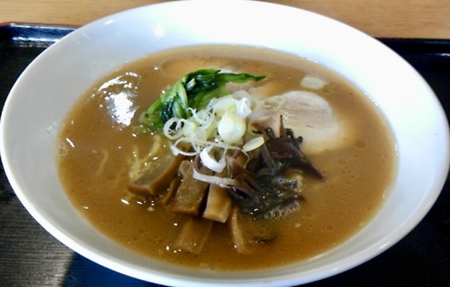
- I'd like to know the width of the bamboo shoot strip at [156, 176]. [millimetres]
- About 12 mm.
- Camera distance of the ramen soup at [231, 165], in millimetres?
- About 316 mm.
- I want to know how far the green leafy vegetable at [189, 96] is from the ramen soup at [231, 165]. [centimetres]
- About 5.6 cm.
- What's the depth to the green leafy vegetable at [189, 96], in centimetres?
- About 35.6 cm.
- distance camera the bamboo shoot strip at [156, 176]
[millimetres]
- About 326 mm.
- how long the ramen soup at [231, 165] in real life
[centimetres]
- About 16.0 cm.
